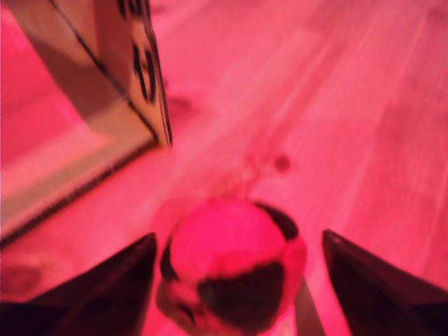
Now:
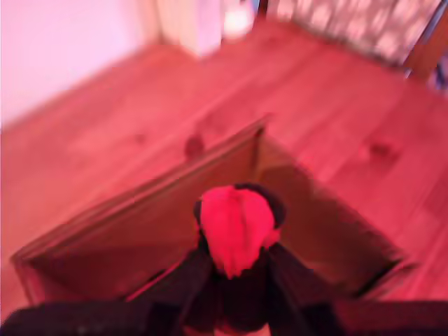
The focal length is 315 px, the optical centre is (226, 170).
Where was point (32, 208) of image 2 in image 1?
out of view
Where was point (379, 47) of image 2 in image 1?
out of view
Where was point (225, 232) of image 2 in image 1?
moved
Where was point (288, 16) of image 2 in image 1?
out of view
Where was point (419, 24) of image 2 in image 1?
out of view
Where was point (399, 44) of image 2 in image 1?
out of view
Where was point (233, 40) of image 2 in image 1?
out of view
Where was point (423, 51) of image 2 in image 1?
out of view
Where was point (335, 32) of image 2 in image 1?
out of view
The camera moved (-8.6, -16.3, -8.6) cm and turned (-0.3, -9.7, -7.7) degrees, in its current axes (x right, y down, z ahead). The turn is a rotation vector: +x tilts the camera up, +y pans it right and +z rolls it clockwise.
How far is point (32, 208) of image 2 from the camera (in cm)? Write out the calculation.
Match in image 1: out of view, so can't triangulate
Depth by eye ≈ 37.5 cm
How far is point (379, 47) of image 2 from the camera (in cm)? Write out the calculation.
Match in image 1: out of view, so can't triangulate
Depth by eye ≈ 51.6 cm
